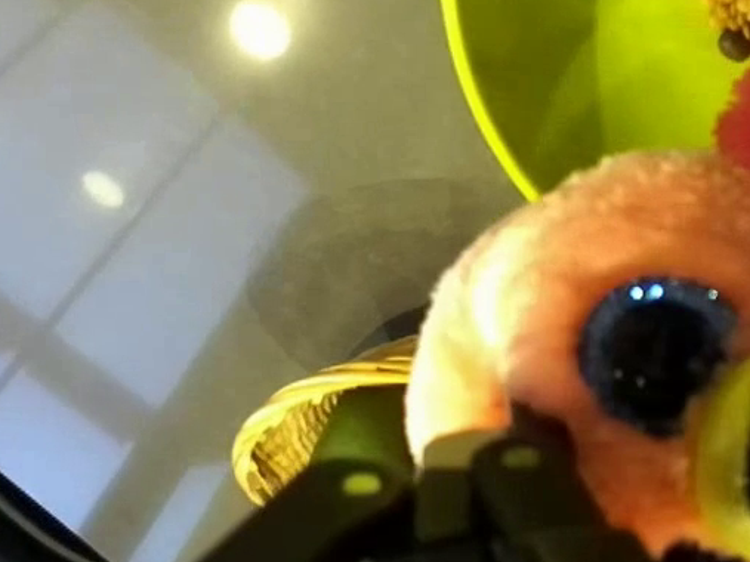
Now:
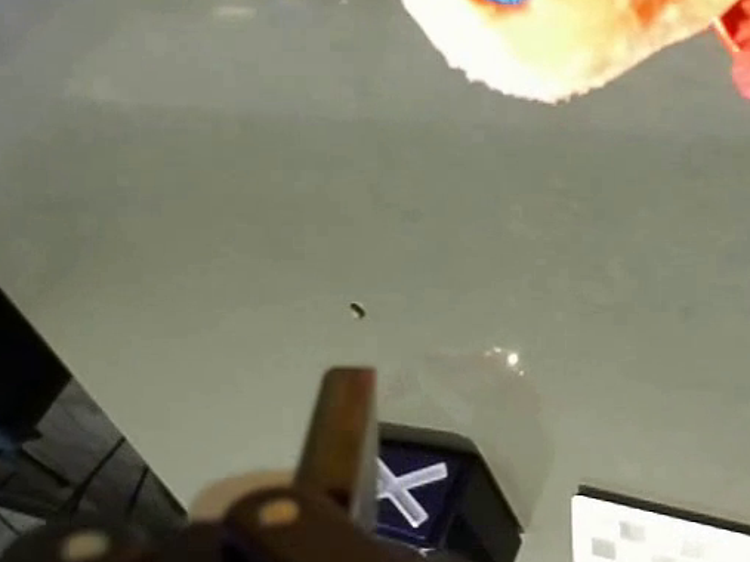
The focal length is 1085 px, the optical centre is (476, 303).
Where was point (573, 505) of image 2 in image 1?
out of view
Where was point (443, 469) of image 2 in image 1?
out of view
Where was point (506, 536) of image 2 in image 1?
out of view
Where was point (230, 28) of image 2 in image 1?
out of view
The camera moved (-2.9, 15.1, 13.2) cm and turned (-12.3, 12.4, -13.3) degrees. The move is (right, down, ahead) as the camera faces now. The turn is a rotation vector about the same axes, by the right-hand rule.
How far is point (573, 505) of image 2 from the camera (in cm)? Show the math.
Same point in image 1: out of view, so can't triangulate
Estimated depth ~ 74.1 cm
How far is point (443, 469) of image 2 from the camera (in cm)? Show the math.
Same point in image 1: out of view, so can't triangulate
Estimated depth ~ 73.3 cm
